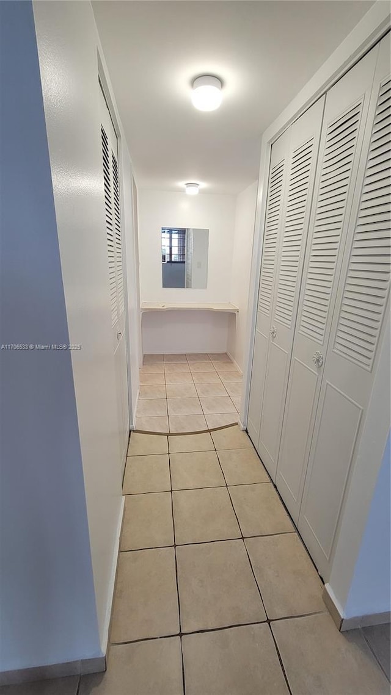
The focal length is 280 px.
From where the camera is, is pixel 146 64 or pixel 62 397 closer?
pixel 62 397

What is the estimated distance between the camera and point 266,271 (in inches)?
79.2

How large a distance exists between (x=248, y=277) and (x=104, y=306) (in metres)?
2.58

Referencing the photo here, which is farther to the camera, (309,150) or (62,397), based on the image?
(309,150)

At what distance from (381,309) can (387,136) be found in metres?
0.60

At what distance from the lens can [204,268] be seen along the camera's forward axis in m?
4.07

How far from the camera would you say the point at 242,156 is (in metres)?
2.38

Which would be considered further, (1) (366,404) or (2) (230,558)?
(2) (230,558)

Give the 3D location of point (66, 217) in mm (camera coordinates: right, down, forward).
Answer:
(-317, -321, 687)

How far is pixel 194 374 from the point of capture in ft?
12.2

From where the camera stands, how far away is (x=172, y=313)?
419 centimetres

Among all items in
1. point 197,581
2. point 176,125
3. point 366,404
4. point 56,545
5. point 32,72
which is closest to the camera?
point 32,72

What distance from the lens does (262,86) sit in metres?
1.46

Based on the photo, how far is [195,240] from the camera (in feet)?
13.0

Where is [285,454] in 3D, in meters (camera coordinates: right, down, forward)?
(0.55, 0.65, 1.70)

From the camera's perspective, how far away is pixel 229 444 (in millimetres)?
2303

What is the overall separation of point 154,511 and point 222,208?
146 inches

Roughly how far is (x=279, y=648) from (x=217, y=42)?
2480mm

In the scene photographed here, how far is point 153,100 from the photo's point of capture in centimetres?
161

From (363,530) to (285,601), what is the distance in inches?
22.1

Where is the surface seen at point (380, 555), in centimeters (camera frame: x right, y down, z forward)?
(71, 80, 107)

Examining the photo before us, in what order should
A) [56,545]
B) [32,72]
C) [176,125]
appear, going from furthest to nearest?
[176,125]
[56,545]
[32,72]

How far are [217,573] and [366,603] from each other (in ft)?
2.06
